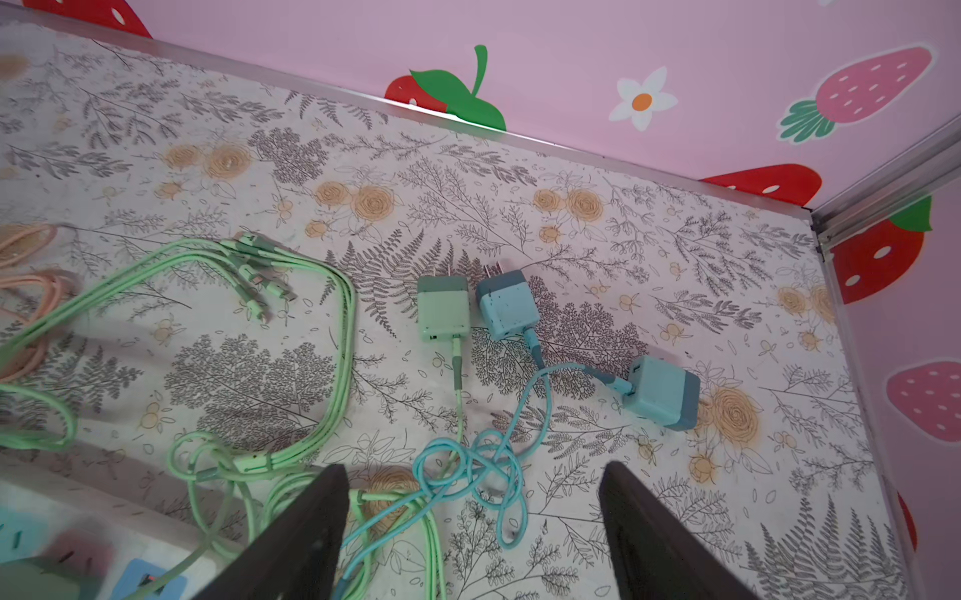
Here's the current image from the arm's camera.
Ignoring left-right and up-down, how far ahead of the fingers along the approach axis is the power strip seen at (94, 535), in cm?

5.0

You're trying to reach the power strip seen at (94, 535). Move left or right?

left

